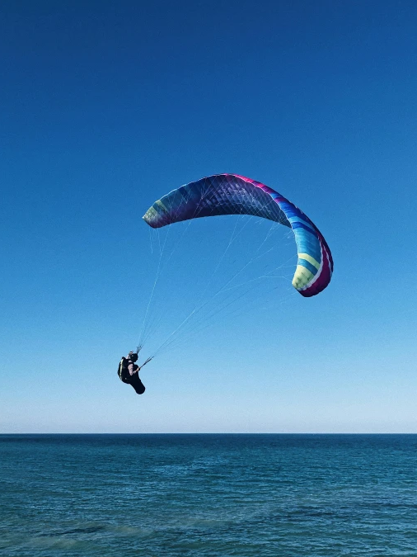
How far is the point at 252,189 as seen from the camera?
1869 centimetres

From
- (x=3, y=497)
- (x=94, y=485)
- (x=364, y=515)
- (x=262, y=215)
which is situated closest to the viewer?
(x=262, y=215)

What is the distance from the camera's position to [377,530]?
69.1 feet

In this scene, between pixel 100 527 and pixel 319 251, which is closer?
pixel 319 251

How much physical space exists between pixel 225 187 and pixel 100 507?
65.3 feet

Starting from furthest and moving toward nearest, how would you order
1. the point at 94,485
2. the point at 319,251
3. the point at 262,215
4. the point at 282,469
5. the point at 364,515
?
the point at 282,469
the point at 94,485
the point at 364,515
the point at 262,215
the point at 319,251

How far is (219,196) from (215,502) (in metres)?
18.8

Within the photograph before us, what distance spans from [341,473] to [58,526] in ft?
107

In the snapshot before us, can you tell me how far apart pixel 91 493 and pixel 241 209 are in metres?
23.2

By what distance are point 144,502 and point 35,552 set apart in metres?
10.6

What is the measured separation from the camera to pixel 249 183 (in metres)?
18.5

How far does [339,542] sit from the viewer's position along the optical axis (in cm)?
1902

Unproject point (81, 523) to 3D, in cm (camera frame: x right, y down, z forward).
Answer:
(-630, 1209, 2188)

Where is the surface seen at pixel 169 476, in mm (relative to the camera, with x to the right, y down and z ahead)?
(-3651, 18395, 41303)

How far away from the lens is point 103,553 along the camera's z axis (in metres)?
17.4

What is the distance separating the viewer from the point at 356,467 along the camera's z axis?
5207 centimetres

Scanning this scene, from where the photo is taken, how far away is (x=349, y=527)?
70.1 ft

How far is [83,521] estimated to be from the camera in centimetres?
2221

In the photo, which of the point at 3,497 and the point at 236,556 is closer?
the point at 236,556

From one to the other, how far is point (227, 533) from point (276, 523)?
310 cm

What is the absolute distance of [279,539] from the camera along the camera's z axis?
1931 centimetres

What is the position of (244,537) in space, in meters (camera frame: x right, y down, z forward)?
(1.57, 11.31, 19.44)

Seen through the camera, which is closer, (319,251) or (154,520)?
(319,251)
